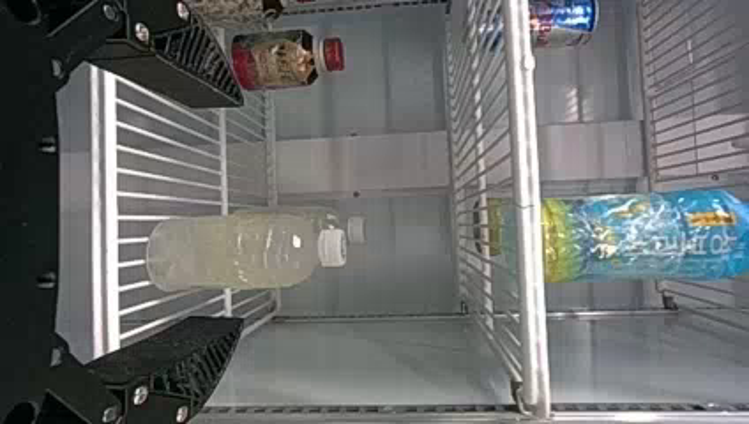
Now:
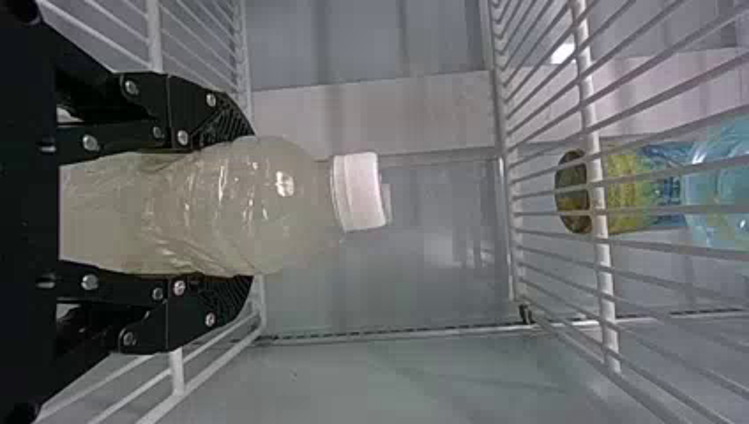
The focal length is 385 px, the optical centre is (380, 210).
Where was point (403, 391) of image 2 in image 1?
[366, 348]
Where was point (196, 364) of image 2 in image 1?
hidden
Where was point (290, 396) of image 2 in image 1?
[296, 349]
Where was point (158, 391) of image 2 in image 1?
hidden
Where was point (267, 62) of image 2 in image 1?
[288, 117]
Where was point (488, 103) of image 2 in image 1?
[445, 155]
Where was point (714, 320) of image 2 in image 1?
[595, 316]
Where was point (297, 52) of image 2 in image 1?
[310, 110]
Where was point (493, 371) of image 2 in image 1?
[427, 340]
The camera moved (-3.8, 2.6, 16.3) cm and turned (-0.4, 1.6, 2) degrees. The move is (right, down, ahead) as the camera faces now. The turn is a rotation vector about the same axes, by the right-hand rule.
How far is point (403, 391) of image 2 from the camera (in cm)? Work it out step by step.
Same point in image 1: (366, 348)
Lens distortion: small
With the camera's turn undone = (366, 348) rotated by (0.4, -1.6, -2) degrees = (360, 346)
Parallax in y = 346 - 391 = -45 px
Pixels from centre = 346 - 210 = 136 px
Depth = (focal length * move down - pixels from centre * move ahead) / parallax = (385 * 2.6 - 136 * 16.3) / (-45) = (1001 - 2216.8) / (-45) = -1215.8 / (-45) = 27.0 cm
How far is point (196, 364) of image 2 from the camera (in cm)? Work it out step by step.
Same point in image 1: hidden, so can't triangulate
Depth ≈ 36.2 cm
